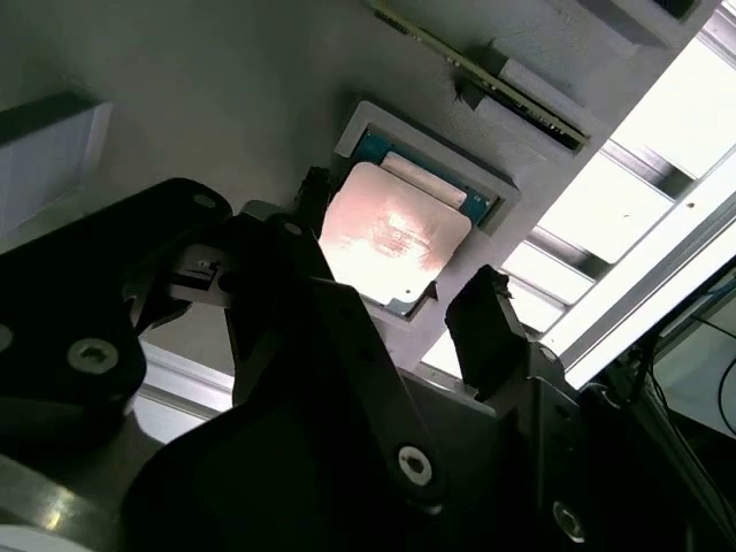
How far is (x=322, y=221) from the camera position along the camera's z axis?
12.7 cm

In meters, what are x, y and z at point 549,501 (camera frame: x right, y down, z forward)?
(0.027, 0.034, 0.067)

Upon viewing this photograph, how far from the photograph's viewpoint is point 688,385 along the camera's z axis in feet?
3.847

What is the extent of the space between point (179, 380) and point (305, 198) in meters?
0.132

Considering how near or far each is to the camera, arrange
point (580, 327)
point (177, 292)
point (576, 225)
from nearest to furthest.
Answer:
point (177, 292) → point (576, 225) → point (580, 327)

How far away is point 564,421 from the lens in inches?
3.52

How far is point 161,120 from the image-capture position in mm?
144

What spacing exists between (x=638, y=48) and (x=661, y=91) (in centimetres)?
2.1

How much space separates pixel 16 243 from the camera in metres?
0.169

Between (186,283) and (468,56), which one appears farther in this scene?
(468,56)

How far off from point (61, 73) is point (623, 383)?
3.967 ft

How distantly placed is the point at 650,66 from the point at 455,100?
0.186 feet

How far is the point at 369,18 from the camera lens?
0.127m

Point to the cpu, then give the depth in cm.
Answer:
[390,237], 14.7 cm

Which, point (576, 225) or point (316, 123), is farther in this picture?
point (576, 225)

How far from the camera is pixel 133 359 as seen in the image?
6.4cm

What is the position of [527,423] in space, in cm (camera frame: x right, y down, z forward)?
(3.0, 2.8, 8.4)

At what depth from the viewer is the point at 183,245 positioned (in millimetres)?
93
